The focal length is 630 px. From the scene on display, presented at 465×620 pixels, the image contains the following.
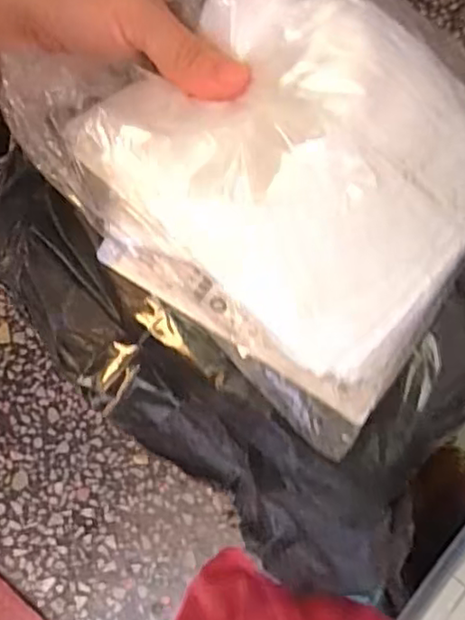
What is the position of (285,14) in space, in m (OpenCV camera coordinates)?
(0.021, -0.128, 0.270)

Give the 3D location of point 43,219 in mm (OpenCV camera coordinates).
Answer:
(-88, -42, 277)

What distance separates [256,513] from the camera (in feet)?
0.890

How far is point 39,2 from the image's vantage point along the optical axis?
271mm

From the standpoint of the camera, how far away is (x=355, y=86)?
259 millimetres

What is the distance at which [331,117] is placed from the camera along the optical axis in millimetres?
251

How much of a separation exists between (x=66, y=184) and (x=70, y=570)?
452 mm

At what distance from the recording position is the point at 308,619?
29.8cm

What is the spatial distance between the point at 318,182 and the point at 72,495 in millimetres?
450

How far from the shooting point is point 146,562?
59.7cm

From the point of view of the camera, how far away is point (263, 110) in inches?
10.41

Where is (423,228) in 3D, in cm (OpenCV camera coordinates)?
(7.1, -3.2, 25.6)

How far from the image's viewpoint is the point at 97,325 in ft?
0.902

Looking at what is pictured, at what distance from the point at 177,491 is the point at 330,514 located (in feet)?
1.245

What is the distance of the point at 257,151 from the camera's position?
259mm

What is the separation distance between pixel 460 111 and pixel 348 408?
13.2 centimetres
